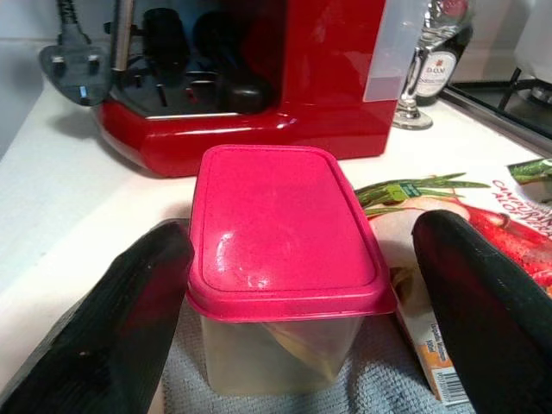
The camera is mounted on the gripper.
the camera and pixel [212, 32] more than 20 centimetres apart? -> Yes.
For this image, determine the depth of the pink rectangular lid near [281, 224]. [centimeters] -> 11.5
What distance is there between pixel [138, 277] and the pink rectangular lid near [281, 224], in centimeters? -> 5.4
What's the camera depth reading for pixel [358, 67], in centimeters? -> 25.8
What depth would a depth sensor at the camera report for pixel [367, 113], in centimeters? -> 28.6
